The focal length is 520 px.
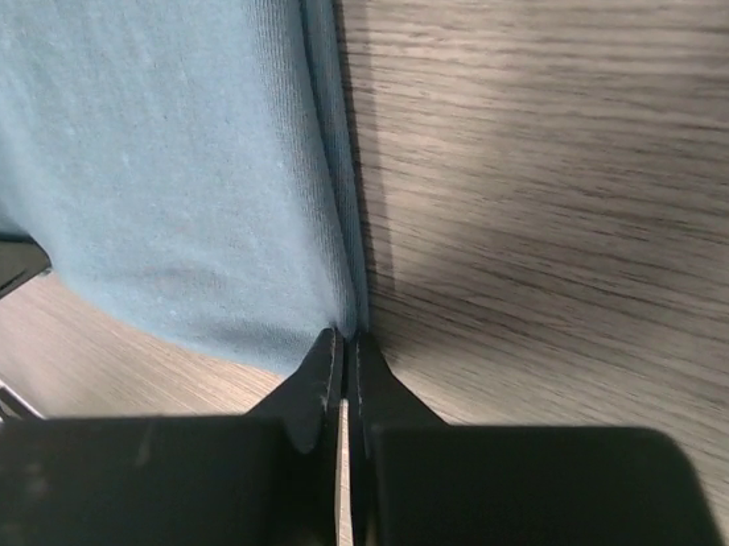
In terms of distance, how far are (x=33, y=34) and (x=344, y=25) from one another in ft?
0.381

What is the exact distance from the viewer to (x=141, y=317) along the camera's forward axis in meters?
0.214

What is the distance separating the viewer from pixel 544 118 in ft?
0.308

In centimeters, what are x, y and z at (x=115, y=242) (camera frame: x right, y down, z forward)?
(-9.5, -1.2, 19.5)

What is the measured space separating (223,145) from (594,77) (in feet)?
0.294

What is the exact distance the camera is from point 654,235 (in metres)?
0.092

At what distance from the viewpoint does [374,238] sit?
0.131 meters

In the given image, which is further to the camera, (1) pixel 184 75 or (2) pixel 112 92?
(2) pixel 112 92

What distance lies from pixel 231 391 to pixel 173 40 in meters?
0.143

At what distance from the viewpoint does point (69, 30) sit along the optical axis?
0.150m

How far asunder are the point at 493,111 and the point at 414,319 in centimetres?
5.8

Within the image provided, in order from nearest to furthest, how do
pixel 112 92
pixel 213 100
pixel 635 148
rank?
pixel 635 148
pixel 213 100
pixel 112 92

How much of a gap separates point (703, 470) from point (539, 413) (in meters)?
0.034

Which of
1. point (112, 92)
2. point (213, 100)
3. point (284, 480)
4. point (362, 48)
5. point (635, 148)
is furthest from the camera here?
point (112, 92)

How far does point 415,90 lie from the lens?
0.106m

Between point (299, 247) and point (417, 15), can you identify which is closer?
point (417, 15)

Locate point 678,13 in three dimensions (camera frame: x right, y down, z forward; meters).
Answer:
(0.046, -0.038, 0.076)

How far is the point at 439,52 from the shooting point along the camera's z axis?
0.100 meters

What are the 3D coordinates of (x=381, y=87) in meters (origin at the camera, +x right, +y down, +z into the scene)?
(0.003, -0.040, 0.111)

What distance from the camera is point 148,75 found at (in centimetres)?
13.9

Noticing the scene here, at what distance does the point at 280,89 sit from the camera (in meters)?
0.115

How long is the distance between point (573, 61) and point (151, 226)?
0.462ft

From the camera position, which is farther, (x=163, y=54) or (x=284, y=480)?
(x=163, y=54)
